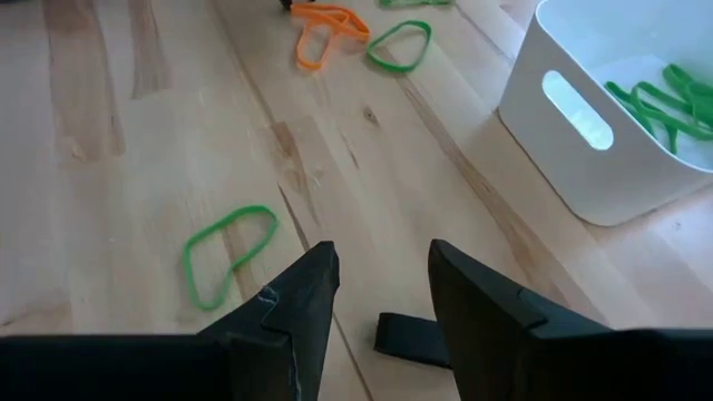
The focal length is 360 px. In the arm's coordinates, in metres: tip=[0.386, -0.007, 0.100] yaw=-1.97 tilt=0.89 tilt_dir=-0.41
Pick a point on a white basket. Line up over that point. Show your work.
White basket: pixel (599, 40)
Where the gripper would land: (372, 328)
Gap right in the image ≈ 0.183 m
Gap up in the image ≈ 0.210 m
Image right, in the arm's axes = (cos(yaw), sin(yaw)) = (cos(-1.97), sin(-1.97)) = (-0.389, -0.921)
Image up, in the arm's axes = (-sin(yaw), cos(yaw)) = (0.921, -0.389)
Move = gap right × image right + gap up × image up = 0.183 × (-0.389, -0.921) + 0.210 × (0.921, -0.389) = (0.122, -0.250) m
New position = tip + move = (0.386, -0.007) + (0.122, -0.250) = (0.508, -0.257) m
Distance to move = √(0.122² + (-0.250)²) = 0.278 m
Lined up before moving (within 0.02 m)? 0.278 ≥ 0.02, so no
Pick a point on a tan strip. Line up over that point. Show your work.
Tan strip: pixel (87, 127)
Where the gripper would land: (372, 328)
Gap right in the image ≈ -0.202 m
Gap up in the image ≈ 0.134 m
Image right, in the arm's axes = (cos(yaw), sin(yaw)) = (cos(-1.97), sin(-1.97)) = (-0.389, -0.921)
Image up, in the arm's axes = (-sin(yaw), cos(yaw)) = (0.921, -0.389)
Move = gap right × image right + gap up × image up = -0.202 × (-0.389, -0.921) + 0.134 × (0.921, -0.389) = (0.202, 0.134) m
New position = tip + move = (0.386, -0.007) + (0.202, 0.134) = (0.588, 0.127) m
Distance to move = √(0.202² + 0.134²) = 0.242 m
Lined up before moving (within 0.02 m)? 0.242 ≥ 0.02, so no
